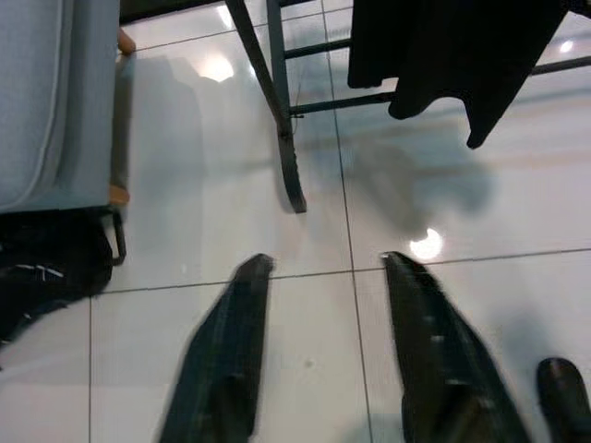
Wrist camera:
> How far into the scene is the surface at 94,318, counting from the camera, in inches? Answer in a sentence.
The z-distance from the camera to the surface at 94,318 is 31.1 in.
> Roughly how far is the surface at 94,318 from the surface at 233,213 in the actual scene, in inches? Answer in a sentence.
The surface at 94,318 and the surface at 233,213 are 14.7 in apart.
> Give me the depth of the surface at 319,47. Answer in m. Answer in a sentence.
The depth of the surface at 319,47 is 0.674 m.
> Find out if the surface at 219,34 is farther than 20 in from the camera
Yes.
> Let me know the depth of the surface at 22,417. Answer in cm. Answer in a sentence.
The camera is separated from the surface at 22,417 by 78.9 cm.
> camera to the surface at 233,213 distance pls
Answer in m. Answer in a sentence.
The distance from the camera to the surface at 233,213 is 0.766 m.
